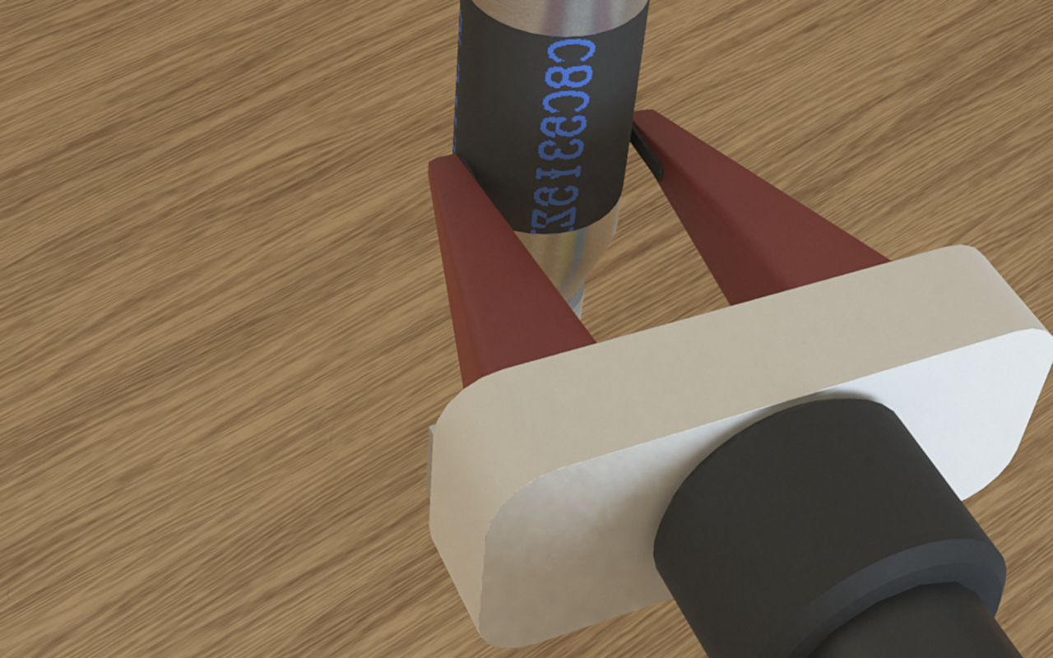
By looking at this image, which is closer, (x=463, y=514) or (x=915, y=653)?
(x=915, y=653)

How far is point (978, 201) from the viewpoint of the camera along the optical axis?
0.92 meters

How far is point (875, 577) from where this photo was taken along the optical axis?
319mm

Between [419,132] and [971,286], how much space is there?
0.61m

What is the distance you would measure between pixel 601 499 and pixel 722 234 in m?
0.09

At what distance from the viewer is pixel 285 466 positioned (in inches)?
31.54

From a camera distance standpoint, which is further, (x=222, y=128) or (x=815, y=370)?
(x=222, y=128)

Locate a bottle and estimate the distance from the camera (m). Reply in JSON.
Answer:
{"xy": [550, 121], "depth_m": 0.405}

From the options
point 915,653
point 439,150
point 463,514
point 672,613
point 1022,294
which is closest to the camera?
point 915,653

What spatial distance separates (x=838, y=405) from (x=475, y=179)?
114 mm

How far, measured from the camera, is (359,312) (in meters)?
0.87

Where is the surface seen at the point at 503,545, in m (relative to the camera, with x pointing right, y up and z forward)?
(-0.004, -0.041, 0.339)

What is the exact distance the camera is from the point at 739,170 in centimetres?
42.1

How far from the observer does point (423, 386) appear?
2.735 ft

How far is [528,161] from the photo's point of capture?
1.359ft

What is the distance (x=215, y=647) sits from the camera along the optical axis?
736 millimetres

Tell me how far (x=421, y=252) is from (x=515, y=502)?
57.0 centimetres

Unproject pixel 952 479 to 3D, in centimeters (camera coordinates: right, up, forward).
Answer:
(9.3, -3.3, 39.4)
